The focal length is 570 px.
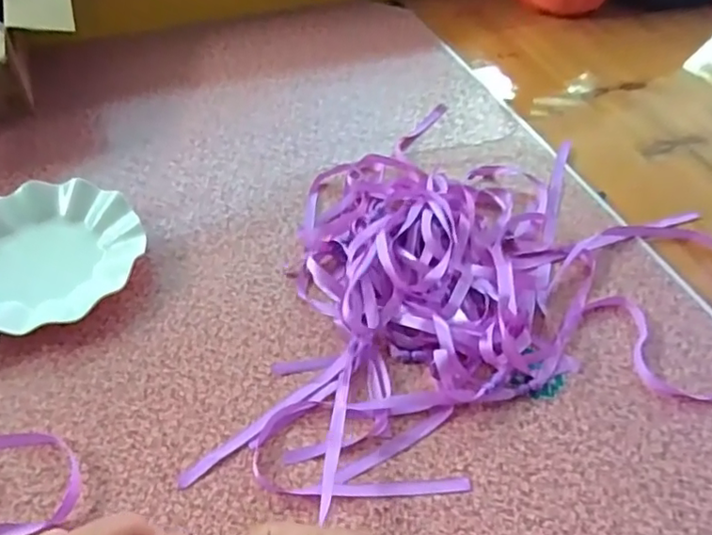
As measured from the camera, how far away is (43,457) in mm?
383

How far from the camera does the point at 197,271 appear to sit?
0.52m

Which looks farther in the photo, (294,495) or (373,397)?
(373,397)

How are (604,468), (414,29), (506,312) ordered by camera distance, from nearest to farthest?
1. (604,468)
2. (506,312)
3. (414,29)

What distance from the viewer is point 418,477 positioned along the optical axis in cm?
41.2

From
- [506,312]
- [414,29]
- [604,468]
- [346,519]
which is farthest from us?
[414,29]

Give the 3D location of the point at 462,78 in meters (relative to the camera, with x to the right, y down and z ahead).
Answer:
(0.124, -0.230, 0.764)

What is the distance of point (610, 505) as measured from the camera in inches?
16.40

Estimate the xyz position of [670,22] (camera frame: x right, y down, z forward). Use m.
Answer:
(0.419, -0.332, 0.903)

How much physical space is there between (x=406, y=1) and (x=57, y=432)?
801 millimetres

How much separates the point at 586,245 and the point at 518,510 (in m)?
0.27

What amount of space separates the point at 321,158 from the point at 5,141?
1.187ft

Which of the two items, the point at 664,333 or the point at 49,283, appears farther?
the point at 664,333

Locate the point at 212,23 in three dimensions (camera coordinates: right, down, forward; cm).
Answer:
(-21.4, -35.3, 84.0)

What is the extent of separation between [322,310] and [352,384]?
0.08 meters

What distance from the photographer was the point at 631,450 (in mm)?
447

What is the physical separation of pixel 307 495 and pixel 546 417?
19.3 centimetres

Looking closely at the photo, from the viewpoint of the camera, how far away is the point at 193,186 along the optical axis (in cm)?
59.5

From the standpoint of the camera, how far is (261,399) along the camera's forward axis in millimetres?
439

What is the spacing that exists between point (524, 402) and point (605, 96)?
18.91 inches

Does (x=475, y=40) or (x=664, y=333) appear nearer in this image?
(x=664, y=333)

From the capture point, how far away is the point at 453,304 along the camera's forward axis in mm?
494

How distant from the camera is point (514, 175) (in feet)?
2.12
